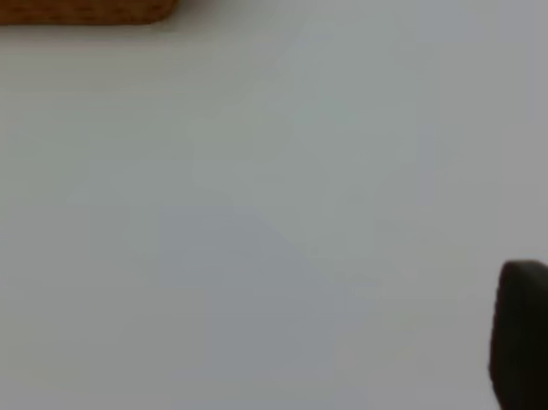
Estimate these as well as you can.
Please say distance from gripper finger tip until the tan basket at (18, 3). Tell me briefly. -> Right now, the tan basket at (18, 3) is 42.8 cm from the gripper tips.
